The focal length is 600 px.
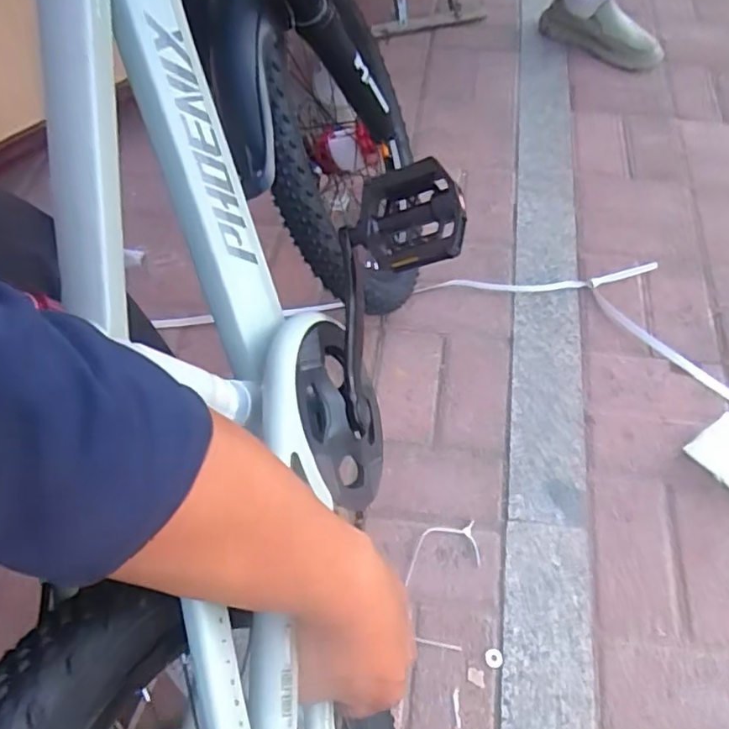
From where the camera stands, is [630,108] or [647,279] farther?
[630,108]

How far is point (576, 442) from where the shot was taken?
0.782 m

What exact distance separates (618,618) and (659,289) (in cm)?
50.1

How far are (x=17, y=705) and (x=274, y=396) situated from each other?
25.7 cm

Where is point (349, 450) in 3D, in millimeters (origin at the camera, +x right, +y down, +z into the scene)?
(-11, 74, 497)

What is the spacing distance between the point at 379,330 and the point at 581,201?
16.88 inches

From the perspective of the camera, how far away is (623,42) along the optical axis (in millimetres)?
1185

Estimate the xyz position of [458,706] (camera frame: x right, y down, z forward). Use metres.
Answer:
(0.103, 0.371, 0.618)

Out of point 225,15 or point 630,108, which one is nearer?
point 225,15

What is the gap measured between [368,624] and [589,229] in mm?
827

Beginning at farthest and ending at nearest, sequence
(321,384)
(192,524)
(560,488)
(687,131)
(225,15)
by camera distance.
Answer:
1. (687,131)
2. (560,488)
3. (225,15)
4. (321,384)
5. (192,524)

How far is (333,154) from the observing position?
0.831m

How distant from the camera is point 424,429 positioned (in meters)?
0.816

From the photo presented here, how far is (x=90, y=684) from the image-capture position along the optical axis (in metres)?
0.272

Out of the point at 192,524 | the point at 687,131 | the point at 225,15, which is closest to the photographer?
the point at 192,524

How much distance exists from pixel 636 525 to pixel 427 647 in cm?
29.5

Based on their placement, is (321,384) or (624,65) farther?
(624,65)

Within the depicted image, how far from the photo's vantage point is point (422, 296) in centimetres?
93.1

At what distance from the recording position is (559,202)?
40.56 inches

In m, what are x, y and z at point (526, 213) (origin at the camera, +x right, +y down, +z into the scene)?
(0.276, -0.249, 1.017)

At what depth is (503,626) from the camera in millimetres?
658

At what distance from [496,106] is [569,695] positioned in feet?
3.339

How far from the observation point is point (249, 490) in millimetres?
272
